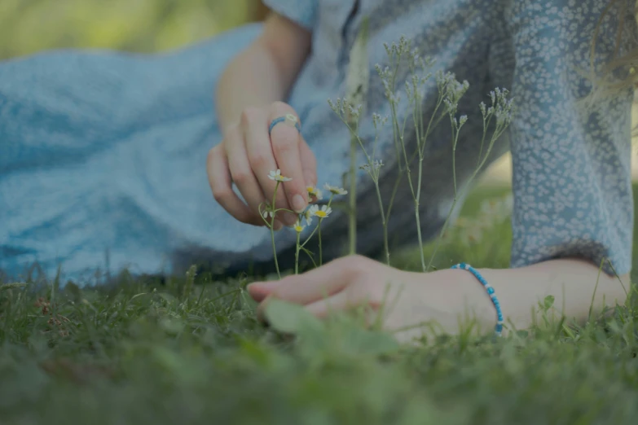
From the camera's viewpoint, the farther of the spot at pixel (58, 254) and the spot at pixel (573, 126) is the spot at pixel (58, 254).
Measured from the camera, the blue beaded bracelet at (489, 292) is 0.700 m away.
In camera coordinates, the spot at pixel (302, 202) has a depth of 0.710 m.
